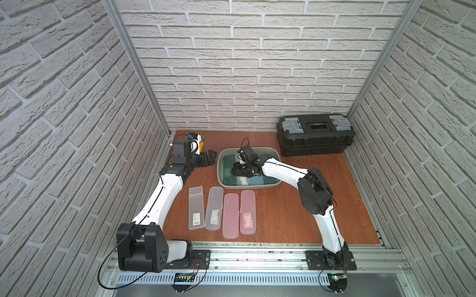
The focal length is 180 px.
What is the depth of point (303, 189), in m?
0.540
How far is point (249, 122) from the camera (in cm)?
121.2
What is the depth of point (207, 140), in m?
1.206
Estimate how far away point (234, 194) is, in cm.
93.1
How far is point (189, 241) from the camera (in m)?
0.676
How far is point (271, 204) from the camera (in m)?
0.915
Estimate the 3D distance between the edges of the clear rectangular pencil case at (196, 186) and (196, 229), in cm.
21.0
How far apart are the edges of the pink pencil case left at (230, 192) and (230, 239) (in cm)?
22.0
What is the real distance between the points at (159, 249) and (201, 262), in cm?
40.3
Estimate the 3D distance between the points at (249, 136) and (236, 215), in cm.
55.3
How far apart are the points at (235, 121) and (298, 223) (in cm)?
72.2
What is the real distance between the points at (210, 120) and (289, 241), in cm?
83.8
